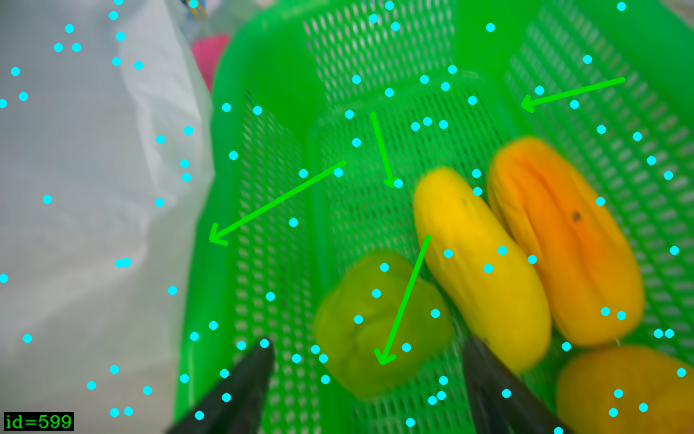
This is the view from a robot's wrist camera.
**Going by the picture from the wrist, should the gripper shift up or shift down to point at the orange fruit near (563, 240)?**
up

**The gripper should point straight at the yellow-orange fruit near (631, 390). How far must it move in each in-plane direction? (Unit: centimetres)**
right by 12.6 and down by 3.5

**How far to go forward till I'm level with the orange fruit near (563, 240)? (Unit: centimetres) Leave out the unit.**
5.5

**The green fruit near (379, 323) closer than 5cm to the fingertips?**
yes

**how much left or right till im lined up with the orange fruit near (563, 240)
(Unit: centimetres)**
right by 11.5

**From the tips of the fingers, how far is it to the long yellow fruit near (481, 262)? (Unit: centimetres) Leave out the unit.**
8.7

